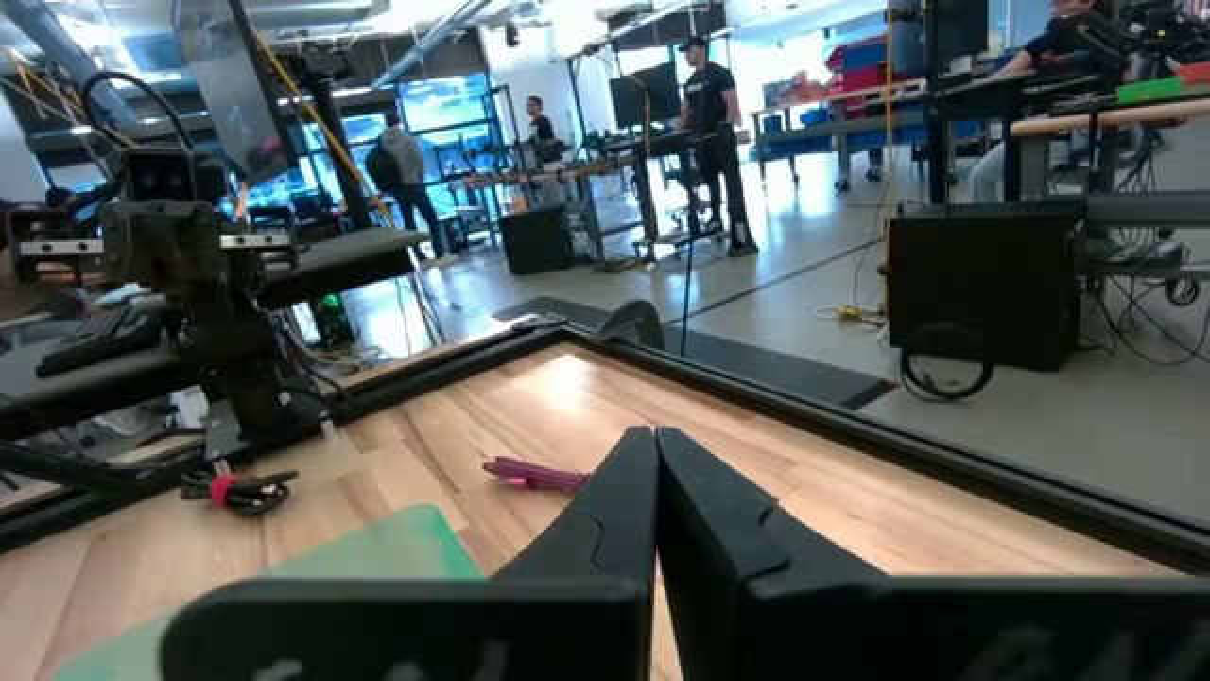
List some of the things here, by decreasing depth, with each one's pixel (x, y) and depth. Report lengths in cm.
black box: [534, 241], 491.6 cm
black monitor: [639, 97], 434.8 cm
red storage bin: [874, 76], 404.2 cm
black cable bundle: [1140, 178], 258.0 cm
black cable bundle: [921, 386], 215.3 cm
black box: [1004, 275], 208.5 cm
black cable bundle: [1193, 350], 206.0 cm
black monitor: [216, 38], 102.0 cm
black keyboard: [110, 333], 96.4 cm
black cable bundle: [252, 496], 52.8 cm
green mat: [413, 541], 44.4 cm

